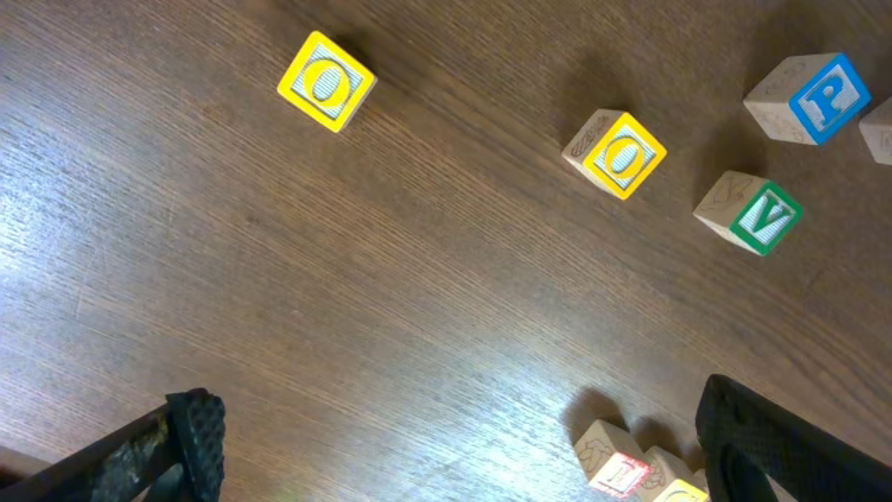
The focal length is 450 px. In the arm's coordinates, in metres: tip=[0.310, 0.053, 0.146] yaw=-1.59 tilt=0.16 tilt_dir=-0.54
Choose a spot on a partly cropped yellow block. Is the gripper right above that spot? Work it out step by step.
Partly cropped yellow block: pixel (326, 84)
Spot straight below the gripper: (422, 223)
Gap right in the image ≈ -0.040 m
Gap up in the image ≈ 0.068 m
Image right, in the arm's axes = (cos(yaw), sin(yaw)) = (cos(-1.59), sin(-1.59)) = (-0.019, -1.000)
Image up, in the arm's axes = (-sin(yaw), cos(yaw)) = (1.000, -0.019)
Move = gap right · image right + gap up · image up = -0.040 · (-0.019, -1.000) + 0.068 · (1.000, -0.019) = (0.069, 0.039) m
New position = tip + move = (0.310, 0.053) + (0.069, 0.039) = (0.379, 0.092) m
Length of the move = √(0.069² + 0.039²) = 0.079 m
Lined up (within 0.02 m)? 0.079 ≥ 0.02, so no
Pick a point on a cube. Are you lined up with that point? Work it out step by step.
Cube: pixel (810, 96)
Spot straight below the gripper: (422, 223)
Gap right in the image ≈ 0.180 m
Gap up in the image ≈ 0.067 m
Image right, in the arm's axes = (cos(yaw), sin(yaw)) = (cos(-1.59), sin(-1.59)) = (-0.019, -1.000)
Image up, in the arm's axes = (-sin(yaw), cos(yaw)) = (1.000, -0.019)
Move = gap right · image right + gap up · image up = 0.180 · (-0.019, -1.000) + 0.067 · (1.000, -0.019) = (0.064, -0.181) m
New position = tip + move = (0.310, 0.053) + (0.064, -0.181) = (0.374, -0.128) m
Length of the move = √(0.064² + (-0.181)²) = 0.192 m
Lined up (within 0.02 m)? 0.192 ≥ 0.02, so no
